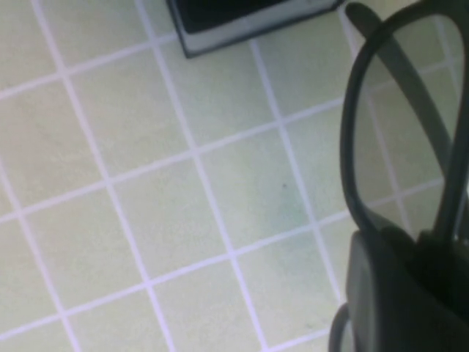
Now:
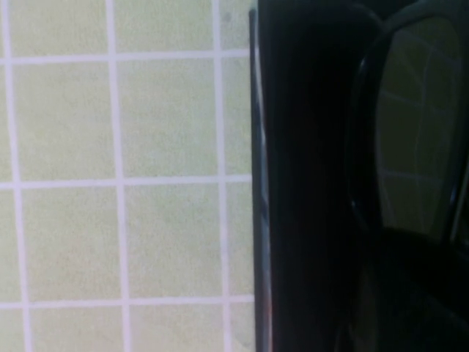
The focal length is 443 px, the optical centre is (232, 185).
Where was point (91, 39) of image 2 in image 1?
out of view
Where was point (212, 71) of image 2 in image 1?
out of view
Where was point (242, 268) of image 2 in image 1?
out of view
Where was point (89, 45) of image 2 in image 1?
out of view
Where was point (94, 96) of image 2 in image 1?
out of view
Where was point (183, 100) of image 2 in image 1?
out of view
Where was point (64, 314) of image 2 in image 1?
out of view
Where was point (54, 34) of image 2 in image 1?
out of view
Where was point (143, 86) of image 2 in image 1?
out of view
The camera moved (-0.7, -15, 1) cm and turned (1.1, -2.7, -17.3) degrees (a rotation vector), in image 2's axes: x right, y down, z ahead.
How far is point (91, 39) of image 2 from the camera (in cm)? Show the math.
Same point in image 1: out of view, so can't triangulate
Estimated depth ≈ 16.0 cm
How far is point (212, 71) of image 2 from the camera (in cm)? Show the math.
Same point in image 1: out of view, so can't triangulate
Estimated depth ≈ 16.1 cm
